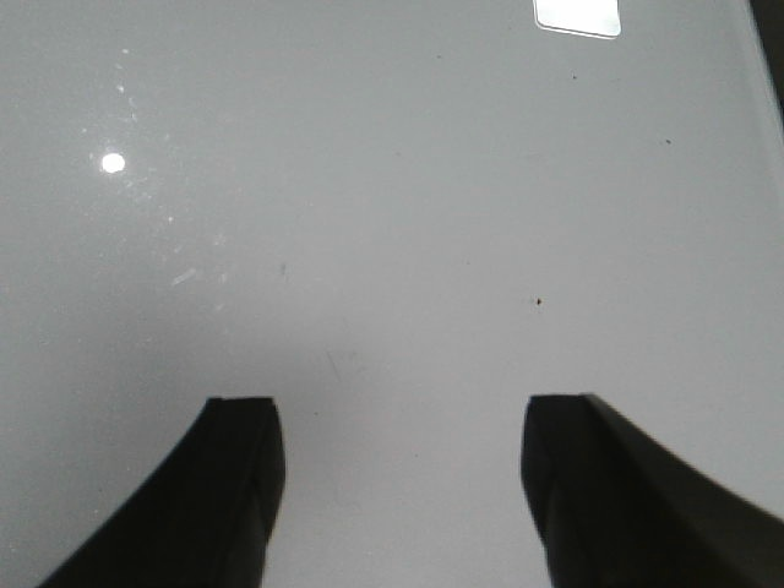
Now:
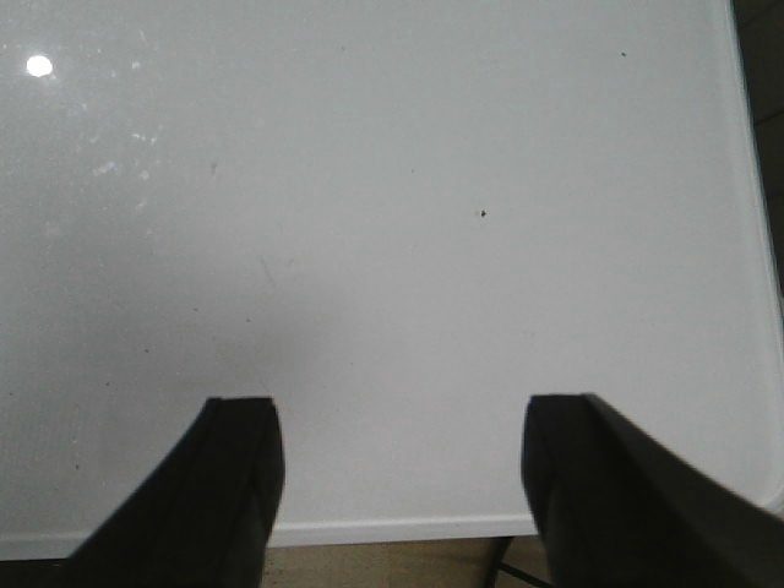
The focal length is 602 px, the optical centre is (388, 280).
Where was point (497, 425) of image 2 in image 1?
hidden
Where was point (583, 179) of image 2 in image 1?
[637, 264]
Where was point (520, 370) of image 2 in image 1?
hidden
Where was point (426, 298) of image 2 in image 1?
[487, 387]
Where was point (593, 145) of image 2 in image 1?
[644, 230]
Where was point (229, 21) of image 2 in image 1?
[296, 137]
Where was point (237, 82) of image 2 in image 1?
[303, 191]
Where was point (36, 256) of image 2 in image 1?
[125, 359]
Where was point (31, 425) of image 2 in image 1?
hidden
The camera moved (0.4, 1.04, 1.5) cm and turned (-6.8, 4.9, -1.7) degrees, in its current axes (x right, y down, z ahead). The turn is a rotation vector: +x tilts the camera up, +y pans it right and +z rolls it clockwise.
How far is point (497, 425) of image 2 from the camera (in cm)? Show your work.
Same point in image 1: hidden, so can't triangulate
Depth ~ 32.3 cm
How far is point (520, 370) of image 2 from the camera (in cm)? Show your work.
Same point in image 1: hidden, so can't triangulate
Depth ~ 33.4 cm
